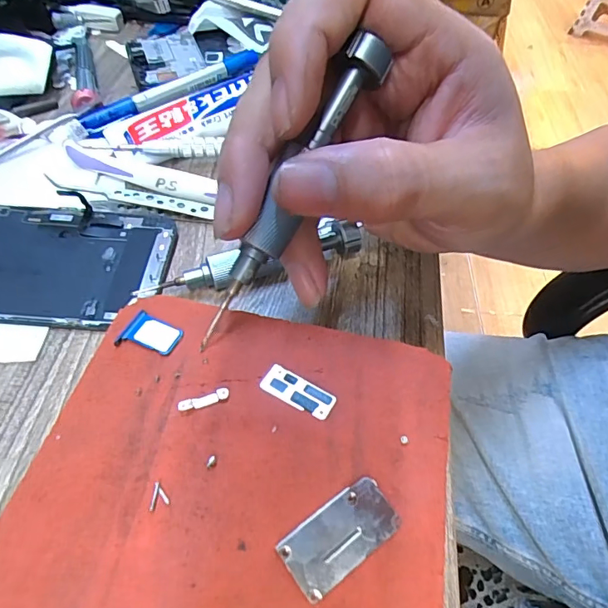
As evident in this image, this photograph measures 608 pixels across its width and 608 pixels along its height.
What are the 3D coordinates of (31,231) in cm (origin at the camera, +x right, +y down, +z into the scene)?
(-13.5, -3.6, 23.6)

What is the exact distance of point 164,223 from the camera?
24.0cm

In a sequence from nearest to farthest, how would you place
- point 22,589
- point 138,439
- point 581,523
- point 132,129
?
point 22,589 → point 138,439 → point 132,129 → point 581,523

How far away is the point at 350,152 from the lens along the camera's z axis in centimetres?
13.6

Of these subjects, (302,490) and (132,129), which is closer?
(302,490)

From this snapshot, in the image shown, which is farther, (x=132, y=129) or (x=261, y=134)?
(x=132, y=129)

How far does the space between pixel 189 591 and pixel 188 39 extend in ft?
1.218

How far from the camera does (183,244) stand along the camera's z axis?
23.9 cm

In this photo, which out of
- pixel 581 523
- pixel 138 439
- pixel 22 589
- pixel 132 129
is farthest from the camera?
pixel 581 523

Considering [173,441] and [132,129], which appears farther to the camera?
[132,129]

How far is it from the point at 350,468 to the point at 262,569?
34 millimetres

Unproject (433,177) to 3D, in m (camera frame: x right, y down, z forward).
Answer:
(0.038, -0.037, 0.137)

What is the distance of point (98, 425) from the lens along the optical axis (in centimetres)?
13.9

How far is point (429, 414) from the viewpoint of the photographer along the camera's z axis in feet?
0.474

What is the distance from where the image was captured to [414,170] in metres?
0.134

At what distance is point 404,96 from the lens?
6.23 inches

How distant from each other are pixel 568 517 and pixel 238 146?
0.351 metres

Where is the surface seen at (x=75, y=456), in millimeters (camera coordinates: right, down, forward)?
(-64, 43, 133)

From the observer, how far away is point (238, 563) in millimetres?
119

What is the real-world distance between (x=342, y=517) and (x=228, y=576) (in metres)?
0.032

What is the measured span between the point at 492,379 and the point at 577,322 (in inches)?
4.62

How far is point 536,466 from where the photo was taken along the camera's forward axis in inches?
13.69

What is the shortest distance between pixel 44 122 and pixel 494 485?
0.404m
